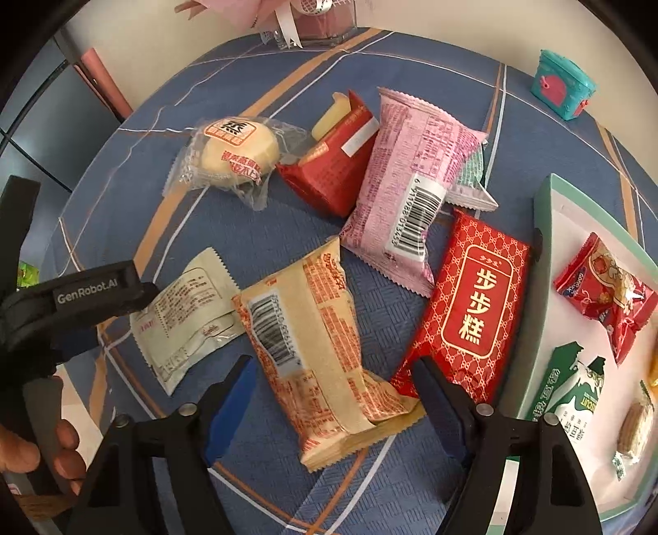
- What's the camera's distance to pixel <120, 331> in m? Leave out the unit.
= 0.175
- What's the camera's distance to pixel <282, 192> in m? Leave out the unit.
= 0.184
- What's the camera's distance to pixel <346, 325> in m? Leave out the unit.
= 0.123
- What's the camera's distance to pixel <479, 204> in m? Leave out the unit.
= 0.147
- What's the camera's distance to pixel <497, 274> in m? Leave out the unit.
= 0.135
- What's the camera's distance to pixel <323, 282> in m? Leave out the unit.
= 0.125
